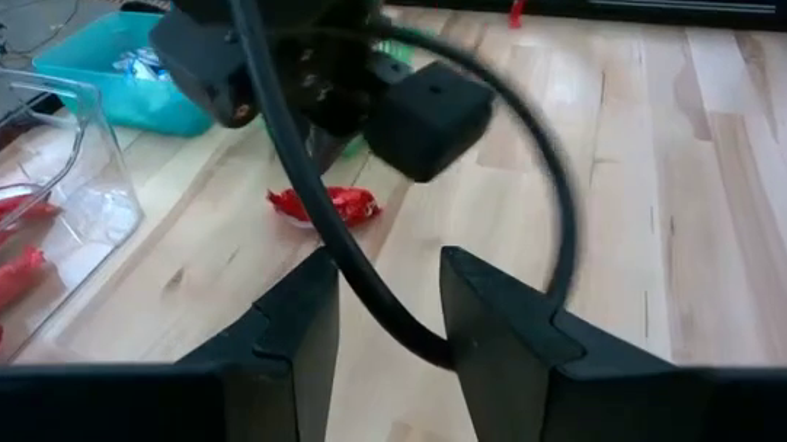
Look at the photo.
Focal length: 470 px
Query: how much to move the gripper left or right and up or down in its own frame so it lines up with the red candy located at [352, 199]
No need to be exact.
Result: 8mm left, then 74mm down
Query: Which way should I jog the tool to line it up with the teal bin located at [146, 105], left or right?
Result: left
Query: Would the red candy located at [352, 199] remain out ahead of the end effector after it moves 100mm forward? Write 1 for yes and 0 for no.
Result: 1
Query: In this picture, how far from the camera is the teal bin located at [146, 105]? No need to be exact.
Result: 437mm
